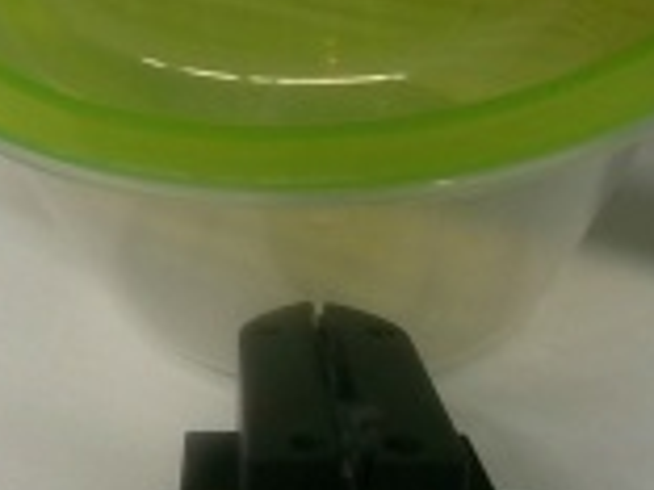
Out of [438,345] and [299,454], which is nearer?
[299,454]

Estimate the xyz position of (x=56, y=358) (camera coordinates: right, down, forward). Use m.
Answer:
(-0.044, 0.018, 0.142)

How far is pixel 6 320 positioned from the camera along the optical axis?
14.7 centimetres

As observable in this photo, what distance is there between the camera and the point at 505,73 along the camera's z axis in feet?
0.602

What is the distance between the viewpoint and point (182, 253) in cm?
14.0

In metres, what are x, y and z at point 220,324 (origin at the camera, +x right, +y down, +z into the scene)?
(-0.016, 0.012, 0.134)

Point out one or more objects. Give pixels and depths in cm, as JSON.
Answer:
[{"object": "green lid", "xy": [324, 31], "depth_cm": 19.3}]

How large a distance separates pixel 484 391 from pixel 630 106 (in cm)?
5.4

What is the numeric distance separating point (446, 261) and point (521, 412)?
0.96 inches

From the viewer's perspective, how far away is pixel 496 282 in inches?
5.64

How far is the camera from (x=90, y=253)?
153 millimetres

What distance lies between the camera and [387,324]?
106 millimetres

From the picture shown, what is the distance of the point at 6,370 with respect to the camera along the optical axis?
0.141 metres

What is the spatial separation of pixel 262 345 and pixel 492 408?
0.161 feet

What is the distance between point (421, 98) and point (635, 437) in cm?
7.8

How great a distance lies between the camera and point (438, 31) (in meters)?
0.192
